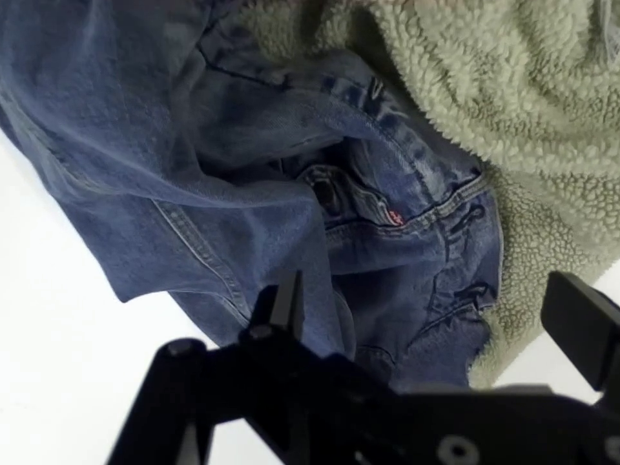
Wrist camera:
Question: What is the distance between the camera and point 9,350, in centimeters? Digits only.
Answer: 56.3

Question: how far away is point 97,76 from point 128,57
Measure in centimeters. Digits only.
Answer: 1.6

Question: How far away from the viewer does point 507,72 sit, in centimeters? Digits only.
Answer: 23.6

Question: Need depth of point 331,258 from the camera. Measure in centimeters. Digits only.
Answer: 37.3

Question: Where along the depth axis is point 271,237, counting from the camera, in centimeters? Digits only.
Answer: 28.1

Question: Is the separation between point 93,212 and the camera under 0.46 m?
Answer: yes

